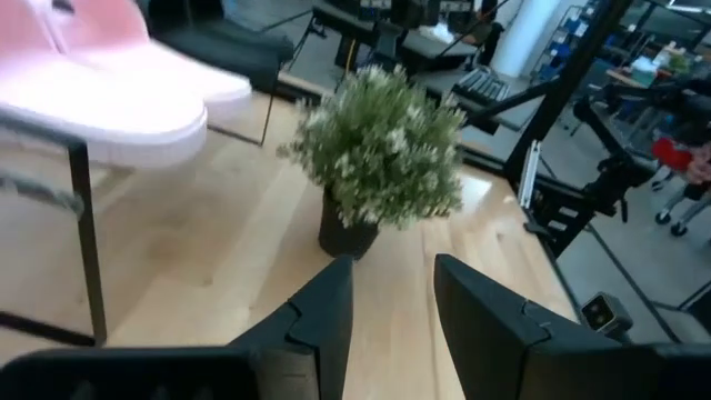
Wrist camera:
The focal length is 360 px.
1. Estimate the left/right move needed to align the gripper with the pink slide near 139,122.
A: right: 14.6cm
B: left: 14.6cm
B
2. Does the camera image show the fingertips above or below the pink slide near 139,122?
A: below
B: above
A
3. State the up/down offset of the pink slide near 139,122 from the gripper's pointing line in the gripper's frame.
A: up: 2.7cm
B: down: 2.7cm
A
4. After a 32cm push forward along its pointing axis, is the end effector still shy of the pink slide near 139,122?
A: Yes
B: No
B
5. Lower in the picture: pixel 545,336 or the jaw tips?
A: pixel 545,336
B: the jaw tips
A
